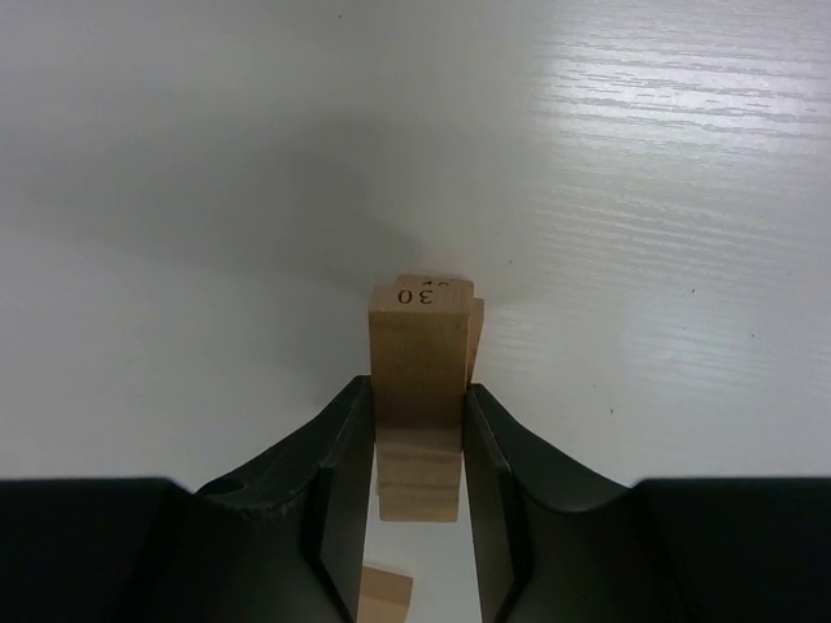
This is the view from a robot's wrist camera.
Seen from the camera, the top block at (418, 357) lies at a depth of 4.9 in.
